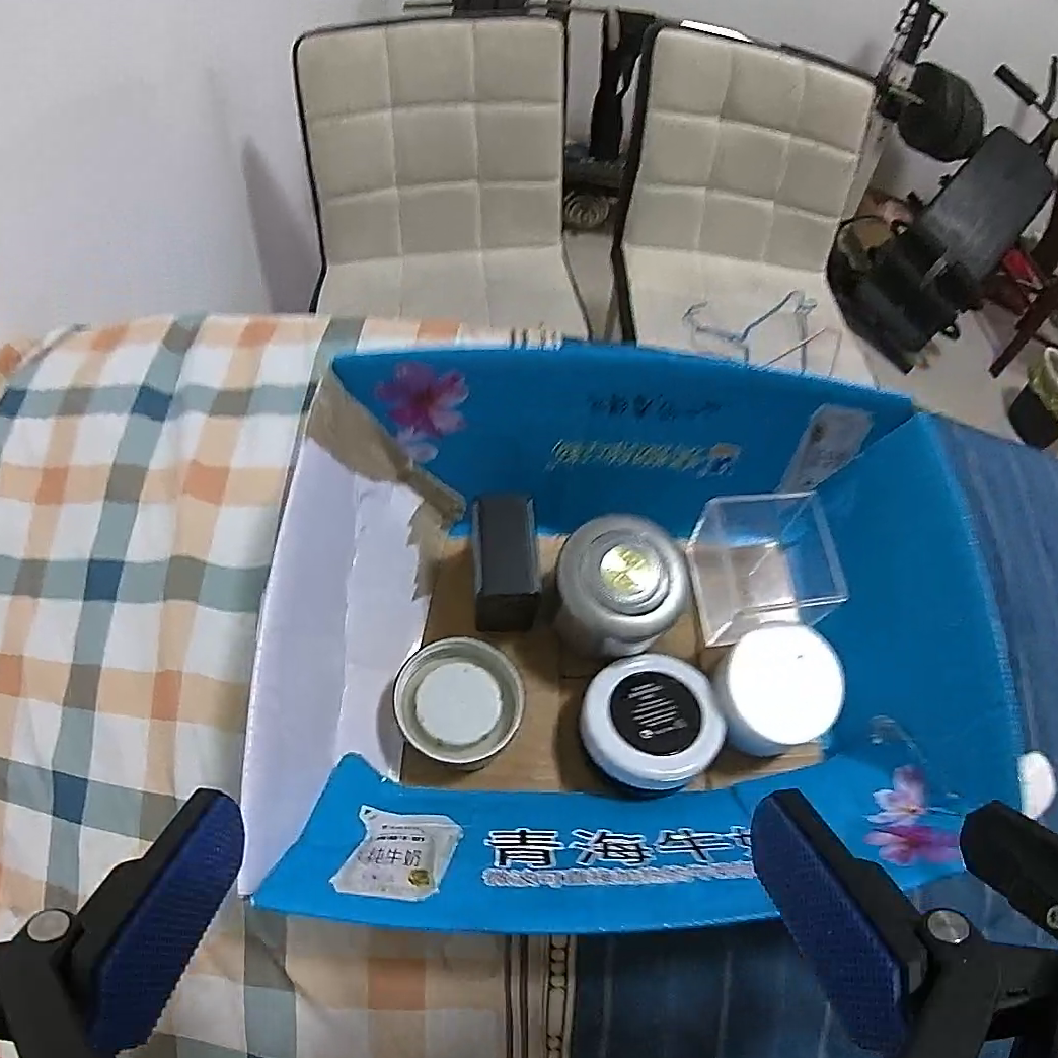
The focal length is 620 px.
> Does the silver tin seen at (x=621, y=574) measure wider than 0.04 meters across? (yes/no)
Yes.
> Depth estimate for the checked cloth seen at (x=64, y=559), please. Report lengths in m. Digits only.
0.338
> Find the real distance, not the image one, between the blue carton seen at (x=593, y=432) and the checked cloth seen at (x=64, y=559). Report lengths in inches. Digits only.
13.5
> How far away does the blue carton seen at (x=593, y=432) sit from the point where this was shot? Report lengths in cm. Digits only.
30.9
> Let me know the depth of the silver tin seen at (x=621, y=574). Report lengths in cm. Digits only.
29.5
